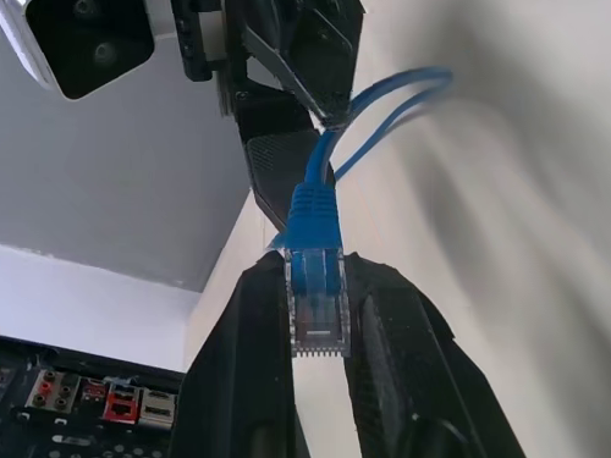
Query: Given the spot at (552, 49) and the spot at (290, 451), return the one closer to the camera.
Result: spot at (290, 451)
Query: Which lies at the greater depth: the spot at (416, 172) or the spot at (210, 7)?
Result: spot at (416, 172)
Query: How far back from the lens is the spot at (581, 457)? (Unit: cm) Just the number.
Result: 14.4
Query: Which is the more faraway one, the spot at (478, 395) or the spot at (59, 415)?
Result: spot at (59, 415)
